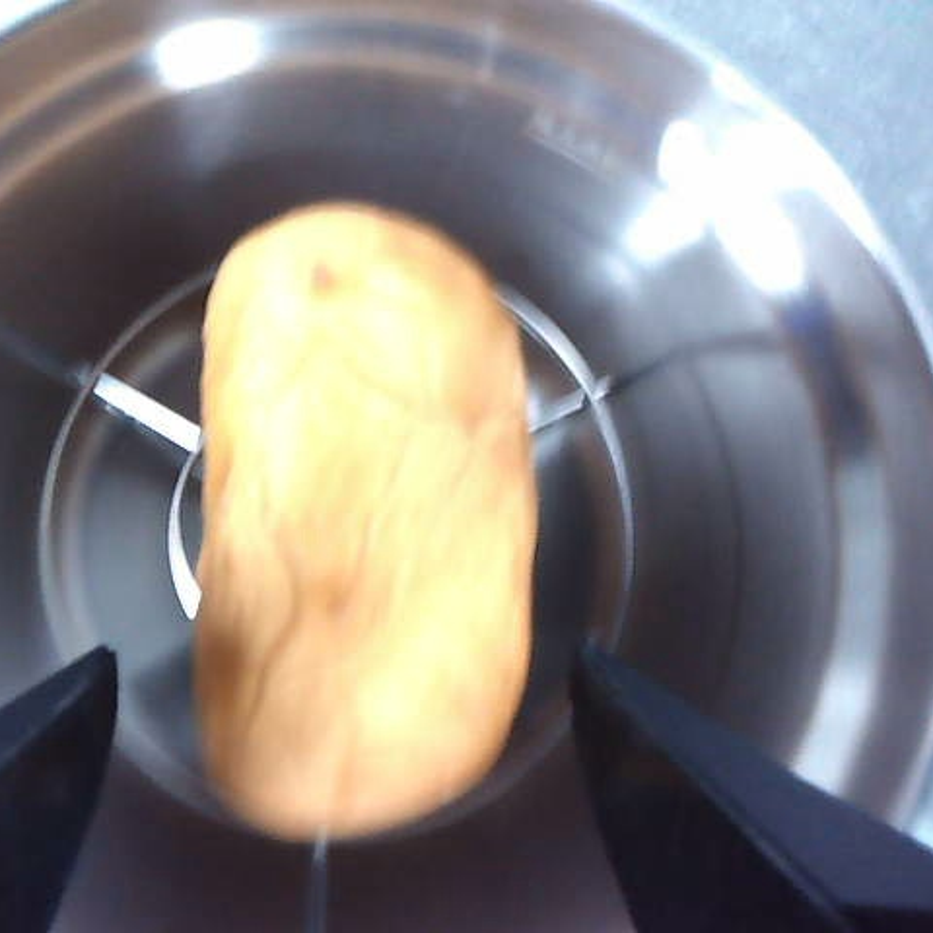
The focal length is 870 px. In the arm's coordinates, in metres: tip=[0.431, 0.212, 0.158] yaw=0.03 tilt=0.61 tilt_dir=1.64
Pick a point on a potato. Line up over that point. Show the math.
Potato: pixel (364, 586)
Spot straight below the gripper: (349, 673)
Error right in the picture: about 0.001 m
Error up in the picture: about 0.011 m
Picture right, in the arm's axes = (cos(yaw), sin(yaw)) = (cos(0.03), sin(0.03)) = (1.000, 0.030)
Picture up, in the arm's axes = (-sin(yaw), cos(yaw)) = (-0.030, 1.000)
Move = error right * picture right + error up * picture up = 0.001 * (1.000, 0.030) + 0.011 * (-0.030, 1.000) = (0.001, 0.011) m
New position = tip + move = (0.431, 0.212) + (0.001, 0.011) = (0.432, 0.223) m
Length of the move = sqrt(0.001^2 + 0.011^2) = 0.011 m
Lined up already (within 0.02 m)? 0.011 < 0.02, so yes
